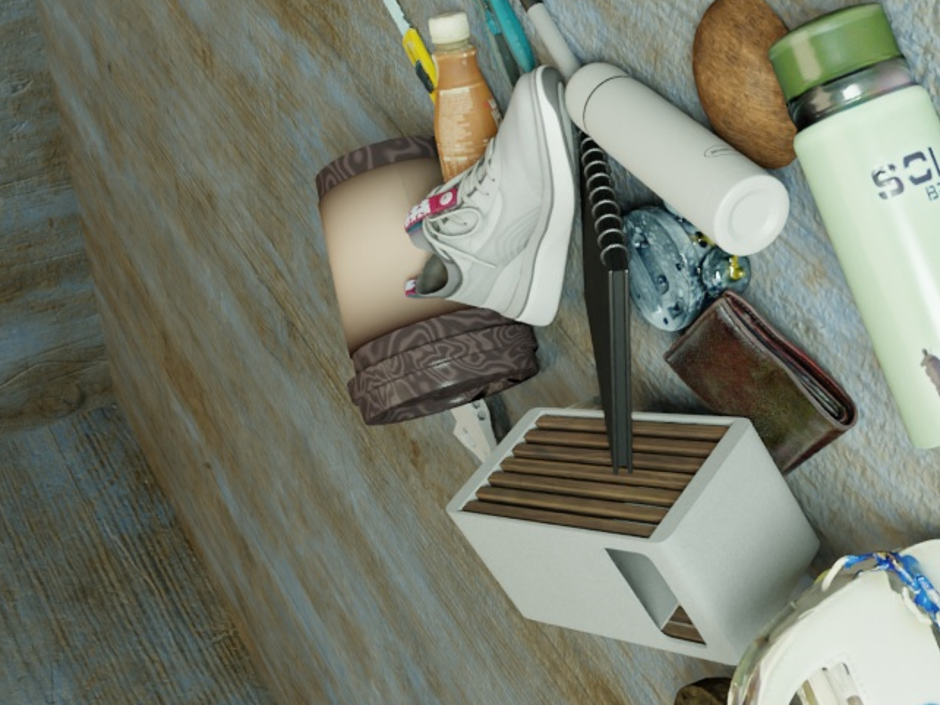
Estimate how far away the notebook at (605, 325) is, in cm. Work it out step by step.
Edges: (600, 146), (614, 472)
True size parallel to the image plane ≈ 23.2 cm
Size in the image = √((614 − 600)² + (472 − 146)²) = 326 px
Focal length ≈ 1340 px
Depth = focal length × true size ÷ size in the image = 1340 × 23.2 ÷ 326 = 95.4 cm
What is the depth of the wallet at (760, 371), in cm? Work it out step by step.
Edges: (692, 323), (829, 444)
True size parallel to the image plane ≈ 12.2 cm
Size in the image = √((829 − 692)² + (444 − 323)²) = 183 px
Depth = focal length × true size ÷ size in the image = 1340 × 12.2 ÷ 183 = 89.3 cm
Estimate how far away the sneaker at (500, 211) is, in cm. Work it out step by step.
Edges: (548, 65), (503, 316)
True size parallel to the image plane ≈ 19.8 cm
Size in the image = √((548 − 503)² + (316 − 65)²) = 255 px
Depth = focal length × true size ÷ size in the image = 1340 × 19.8 ÷ 255 = 104.0 cm
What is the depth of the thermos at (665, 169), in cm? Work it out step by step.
Edges: (566, 82), (778, 234)
True size parallel to the image plane ≈ 17.1 cm
Size in the image = √((778 − 566)² + (234 − 82)²) = 261 px
Depth = focal length × true size ÷ size in the image = 1340 × 17.1 ÷ 261 = 87.8 cm
